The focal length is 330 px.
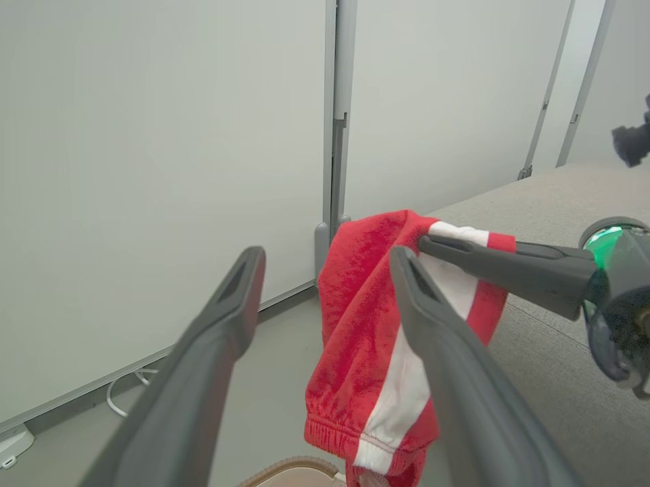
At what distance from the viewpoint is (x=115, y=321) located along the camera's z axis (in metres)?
0.601

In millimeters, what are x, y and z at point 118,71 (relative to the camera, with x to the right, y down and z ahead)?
(-291, -243, 459)

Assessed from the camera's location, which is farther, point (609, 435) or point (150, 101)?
point (150, 101)

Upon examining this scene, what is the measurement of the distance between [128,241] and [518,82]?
1.297 meters

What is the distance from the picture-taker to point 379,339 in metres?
0.180

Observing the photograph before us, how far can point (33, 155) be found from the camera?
17.29 inches

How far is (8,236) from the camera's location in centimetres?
45.7

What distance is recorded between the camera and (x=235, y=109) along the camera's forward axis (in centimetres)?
58.4

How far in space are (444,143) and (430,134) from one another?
0.284 feet

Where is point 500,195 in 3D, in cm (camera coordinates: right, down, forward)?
(38.1, -10.4, 69.7)

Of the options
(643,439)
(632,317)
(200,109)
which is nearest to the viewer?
(632,317)

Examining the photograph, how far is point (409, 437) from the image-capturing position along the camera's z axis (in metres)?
0.170

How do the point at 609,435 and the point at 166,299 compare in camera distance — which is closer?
the point at 609,435

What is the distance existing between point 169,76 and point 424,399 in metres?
0.555

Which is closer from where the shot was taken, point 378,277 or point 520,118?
point 378,277

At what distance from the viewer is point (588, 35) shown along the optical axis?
109.6 cm

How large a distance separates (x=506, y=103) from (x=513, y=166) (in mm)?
337

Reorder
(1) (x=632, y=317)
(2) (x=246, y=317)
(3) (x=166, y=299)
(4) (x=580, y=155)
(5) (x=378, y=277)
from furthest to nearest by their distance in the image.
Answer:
1. (4) (x=580, y=155)
2. (3) (x=166, y=299)
3. (5) (x=378, y=277)
4. (1) (x=632, y=317)
5. (2) (x=246, y=317)

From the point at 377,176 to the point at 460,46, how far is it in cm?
42.4

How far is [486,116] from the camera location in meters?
1.081

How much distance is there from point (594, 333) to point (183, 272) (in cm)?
64.9

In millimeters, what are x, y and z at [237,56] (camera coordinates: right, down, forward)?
(-146, -316, 549)

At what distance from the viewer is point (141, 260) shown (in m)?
0.587
